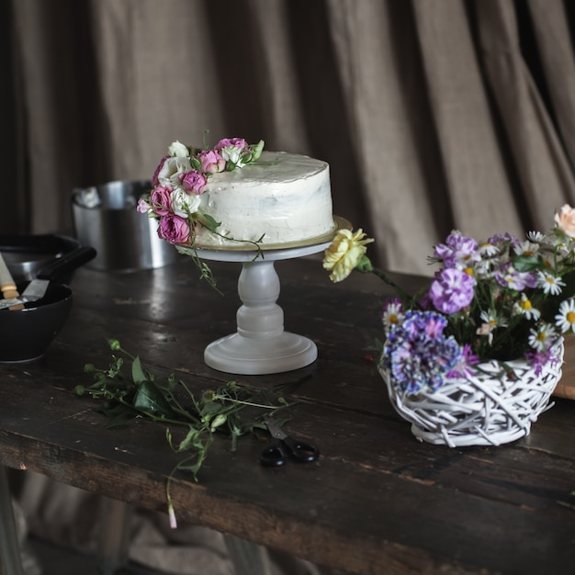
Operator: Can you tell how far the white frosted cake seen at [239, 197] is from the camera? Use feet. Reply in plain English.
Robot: Maybe 6.0 ft.
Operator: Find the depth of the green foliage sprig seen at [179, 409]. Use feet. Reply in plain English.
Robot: The green foliage sprig seen at [179, 409] sits about 5.8 ft away.
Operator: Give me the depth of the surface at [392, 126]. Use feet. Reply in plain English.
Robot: Estimated at 9.2 ft.
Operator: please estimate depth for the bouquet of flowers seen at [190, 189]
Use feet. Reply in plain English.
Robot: I'd say 6.0 ft.
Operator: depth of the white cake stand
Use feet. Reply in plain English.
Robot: 6.4 ft or so.
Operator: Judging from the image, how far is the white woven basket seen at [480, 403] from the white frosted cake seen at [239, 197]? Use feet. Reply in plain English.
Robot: I get 1.4 ft.
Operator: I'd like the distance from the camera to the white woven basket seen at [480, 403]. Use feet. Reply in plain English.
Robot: Looks like 5.2 ft.
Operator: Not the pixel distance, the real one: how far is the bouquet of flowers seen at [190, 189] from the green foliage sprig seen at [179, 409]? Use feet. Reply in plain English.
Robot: Somewhere around 0.9 ft.
